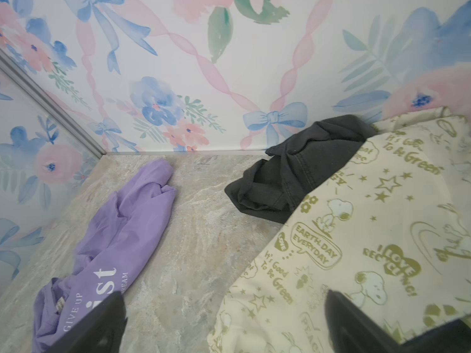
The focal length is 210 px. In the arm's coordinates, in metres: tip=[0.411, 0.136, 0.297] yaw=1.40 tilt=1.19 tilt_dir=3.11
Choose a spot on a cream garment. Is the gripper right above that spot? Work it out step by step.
Cream garment: pixel (418, 231)
Spot straight below the gripper: (286, 349)
Gap right in the picture: about 0.168 m
Gap up in the picture: about 0.084 m
Picture right, in the arm's axes = (cos(yaw), sin(yaw)) = (cos(1.40), sin(1.40)) = (0.170, 0.985)
Picture up, in the arm's axes = (-sin(yaw), cos(yaw)) = (-0.985, 0.170)
Move = gap right * picture right + gap up * picture up = 0.168 * (0.170, 0.985) + 0.084 * (-0.985, 0.170) = (-0.054, 0.180) m
Target = tip + move = (0.411, 0.136) + (-0.054, 0.180) = (0.357, 0.316) m
Length of the move = sqrt((-0.054)^2 + 0.180^2) = 0.188 m
Lined up (within 0.02 m)? 0.188 >= 0.02, so no
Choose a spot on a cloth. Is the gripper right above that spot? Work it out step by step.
Cloth: pixel (268, 193)
Spot straight below the gripper: (286, 349)
Gap right in the picture: about 0.013 m (measured parallel to the ground, though from here the point appears left of the landing spot)
Gap up in the picture: about 0.202 m
Picture right, in the arm's axes = (cos(yaw), sin(yaw)) = (cos(1.40), sin(1.40)) = (0.170, 0.985)
Picture up, in the arm's axes = (-sin(yaw), cos(yaw)) = (-0.985, 0.170)
Move = gap right * picture right + gap up * picture up = 0.013 * (0.170, 0.985) + 0.202 * (-0.985, 0.170) = (-0.197, 0.047) m
Target = tip + move = (0.411, 0.136) + (-0.197, 0.047) = (0.214, 0.183) m
Length of the move = sqrt((-0.197)^2 + 0.047^2) = 0.203 m
Lined up (within 0.02 m)? 0.203 >= 0.02, so no
